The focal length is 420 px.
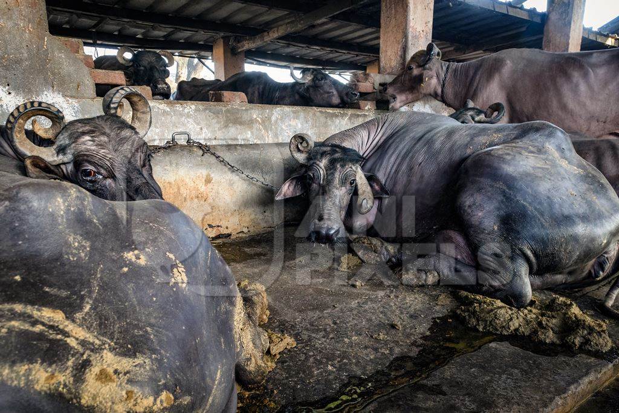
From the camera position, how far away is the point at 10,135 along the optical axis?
246 centimetres

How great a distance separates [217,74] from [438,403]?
10.2m

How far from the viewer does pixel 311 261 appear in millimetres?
3467

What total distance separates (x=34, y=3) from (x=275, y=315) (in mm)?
3055

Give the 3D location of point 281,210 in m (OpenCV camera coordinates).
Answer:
(-0.30, 0.04, 4.54)

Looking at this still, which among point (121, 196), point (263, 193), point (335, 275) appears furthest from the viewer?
point (263, 193)

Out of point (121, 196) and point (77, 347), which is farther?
point (121, 196)

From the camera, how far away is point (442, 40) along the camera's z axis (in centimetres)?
1066

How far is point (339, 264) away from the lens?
338cm

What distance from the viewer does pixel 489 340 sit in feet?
7.13

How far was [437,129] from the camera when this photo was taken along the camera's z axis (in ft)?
12.8

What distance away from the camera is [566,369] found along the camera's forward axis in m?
1.89

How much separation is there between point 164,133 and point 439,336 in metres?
2.95

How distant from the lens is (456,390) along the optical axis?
1.73 meters

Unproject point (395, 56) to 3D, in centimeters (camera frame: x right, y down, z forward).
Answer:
(131, -229, 638)

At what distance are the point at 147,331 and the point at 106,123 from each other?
2.24 meters

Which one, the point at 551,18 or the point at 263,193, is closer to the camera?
the point at 263,193

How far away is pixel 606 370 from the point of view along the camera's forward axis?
1.91m

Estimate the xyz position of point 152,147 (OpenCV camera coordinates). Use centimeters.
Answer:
(-140, -53, 372)

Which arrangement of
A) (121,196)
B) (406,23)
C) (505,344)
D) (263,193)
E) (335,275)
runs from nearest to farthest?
(505,344) → (121,196) → (335,275) → (263,193) → (406,23)

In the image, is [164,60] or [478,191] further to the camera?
[164,60]

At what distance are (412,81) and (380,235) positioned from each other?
3314mm

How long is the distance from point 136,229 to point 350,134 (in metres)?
3.33
